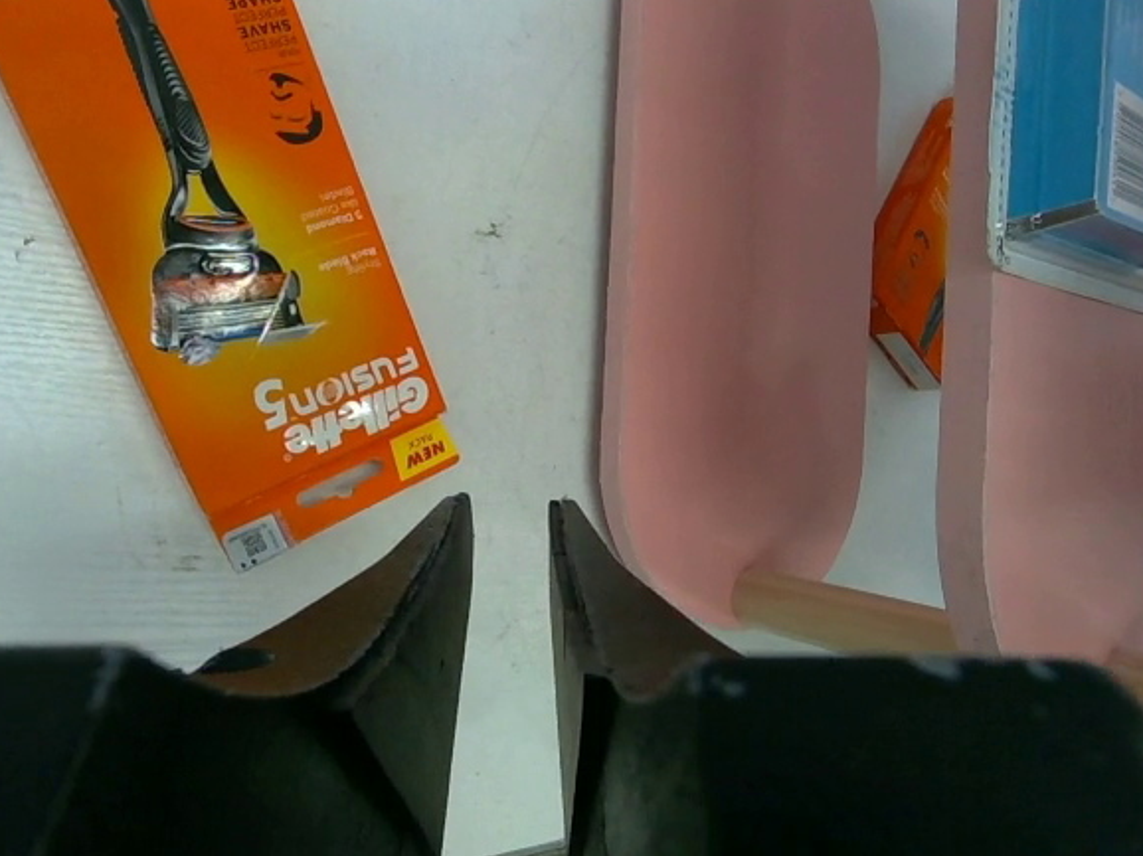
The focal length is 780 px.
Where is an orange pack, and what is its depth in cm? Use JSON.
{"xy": [910, 234], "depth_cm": 48.0}
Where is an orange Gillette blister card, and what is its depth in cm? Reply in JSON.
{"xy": [169, 95], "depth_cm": 25.8}
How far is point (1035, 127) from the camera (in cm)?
21.2
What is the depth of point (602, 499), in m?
0.372
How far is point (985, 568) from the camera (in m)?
0.222
